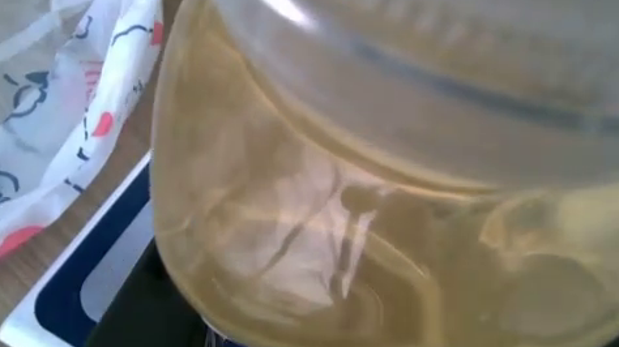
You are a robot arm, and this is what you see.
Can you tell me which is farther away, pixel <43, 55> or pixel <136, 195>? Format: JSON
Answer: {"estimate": "pixel <43, 55>"}
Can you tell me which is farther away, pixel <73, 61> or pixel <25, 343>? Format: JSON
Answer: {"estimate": "pixel <73, 61>"}
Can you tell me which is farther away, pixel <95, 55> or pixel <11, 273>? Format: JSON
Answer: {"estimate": "pixel <95, 55>"}
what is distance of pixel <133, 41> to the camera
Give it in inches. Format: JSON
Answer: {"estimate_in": 7.0}
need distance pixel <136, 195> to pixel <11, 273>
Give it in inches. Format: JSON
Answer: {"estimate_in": 3.2}
